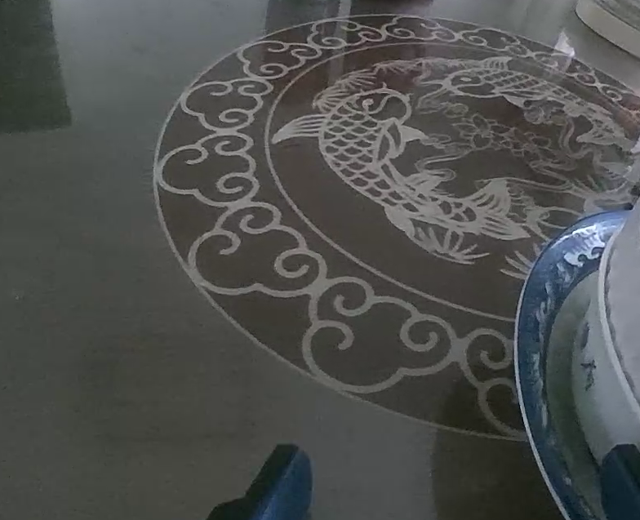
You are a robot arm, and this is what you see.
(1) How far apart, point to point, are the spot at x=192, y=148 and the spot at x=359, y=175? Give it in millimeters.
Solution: roughly 86 millimeters
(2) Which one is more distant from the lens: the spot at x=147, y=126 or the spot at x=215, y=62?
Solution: I'd go with the spot at x=215, y=62.
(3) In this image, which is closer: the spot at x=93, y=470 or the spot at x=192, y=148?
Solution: The spot at x=93, y=470, by the look of it.
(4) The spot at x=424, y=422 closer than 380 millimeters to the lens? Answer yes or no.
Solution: yes
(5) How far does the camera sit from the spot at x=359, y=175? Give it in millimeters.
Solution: Somewhere near 237 millimeters.
